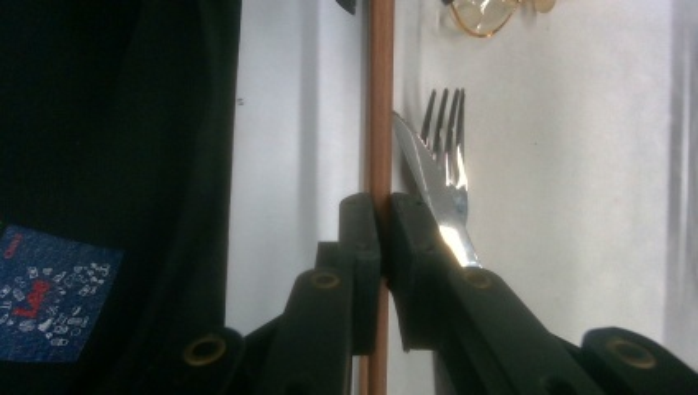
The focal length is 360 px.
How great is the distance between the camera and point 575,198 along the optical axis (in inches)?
6.84

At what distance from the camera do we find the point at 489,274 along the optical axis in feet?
0.236

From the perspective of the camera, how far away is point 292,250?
0.149 metres

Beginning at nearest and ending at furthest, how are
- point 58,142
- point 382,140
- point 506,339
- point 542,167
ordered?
point 506,339
point 382,140
point 58,142
point 542,167

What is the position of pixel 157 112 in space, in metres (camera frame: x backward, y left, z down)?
(-0.160, 0.086, -0.038)

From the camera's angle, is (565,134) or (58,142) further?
(565,134)

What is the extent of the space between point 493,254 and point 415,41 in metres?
0.103

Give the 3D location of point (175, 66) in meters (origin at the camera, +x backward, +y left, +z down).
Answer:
(-0.162, 0.079, -0.060)

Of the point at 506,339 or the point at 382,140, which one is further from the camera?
the point at 382,140

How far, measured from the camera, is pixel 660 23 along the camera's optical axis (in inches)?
7.17

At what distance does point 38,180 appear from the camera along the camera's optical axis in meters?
0.143

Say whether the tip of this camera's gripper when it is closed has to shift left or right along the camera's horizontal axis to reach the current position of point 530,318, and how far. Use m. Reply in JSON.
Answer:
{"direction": "right", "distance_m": 0.022}

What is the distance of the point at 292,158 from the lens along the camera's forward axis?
149 millimetres

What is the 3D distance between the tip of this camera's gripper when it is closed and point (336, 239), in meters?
0.044

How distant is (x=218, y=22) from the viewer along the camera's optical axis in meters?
0.155

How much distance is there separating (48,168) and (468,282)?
6.50 inches

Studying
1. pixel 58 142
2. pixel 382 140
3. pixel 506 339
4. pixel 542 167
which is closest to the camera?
pixel 506 339

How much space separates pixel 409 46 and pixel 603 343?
0.447 ft

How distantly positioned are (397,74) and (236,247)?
0.101 m

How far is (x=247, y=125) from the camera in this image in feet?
0.477

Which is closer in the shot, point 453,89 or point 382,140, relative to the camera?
point 382,140

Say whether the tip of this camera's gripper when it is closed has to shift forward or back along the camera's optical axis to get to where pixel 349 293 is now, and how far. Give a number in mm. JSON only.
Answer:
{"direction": "back", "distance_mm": 46}

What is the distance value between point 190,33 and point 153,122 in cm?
4.5

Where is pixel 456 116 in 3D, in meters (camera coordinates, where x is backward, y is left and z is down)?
(-0.162, -0.049, -0.037)

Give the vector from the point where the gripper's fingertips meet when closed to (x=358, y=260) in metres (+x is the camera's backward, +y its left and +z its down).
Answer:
(0.036, 0.007, 0.007)

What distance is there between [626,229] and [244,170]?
18.7 cm

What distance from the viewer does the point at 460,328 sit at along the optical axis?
0.063m
